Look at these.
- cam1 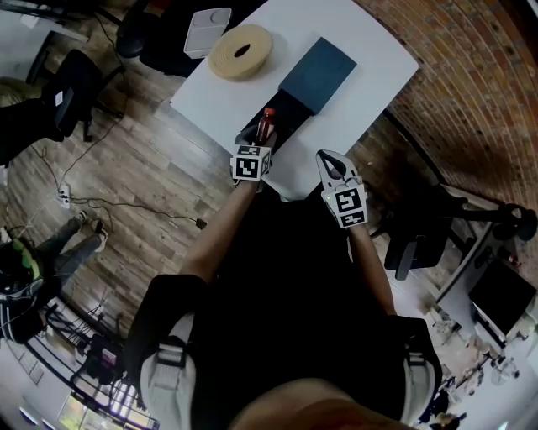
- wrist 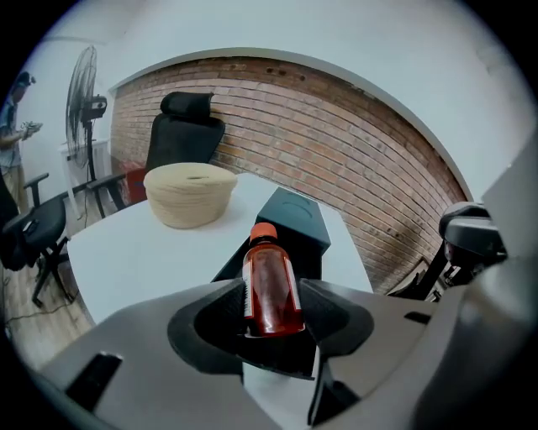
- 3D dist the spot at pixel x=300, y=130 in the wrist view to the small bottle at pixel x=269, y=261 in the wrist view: 74.2 centimetres
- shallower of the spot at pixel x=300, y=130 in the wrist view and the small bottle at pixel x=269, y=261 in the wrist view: the small bottle at pixel x=269, y=261 in the wrist view
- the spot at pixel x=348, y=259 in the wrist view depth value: 32.7 centimetres
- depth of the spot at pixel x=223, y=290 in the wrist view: 7.1 centimetres
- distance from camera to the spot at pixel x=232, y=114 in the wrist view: 63.9 centimetres
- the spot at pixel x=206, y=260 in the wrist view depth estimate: 19.5 centimetres
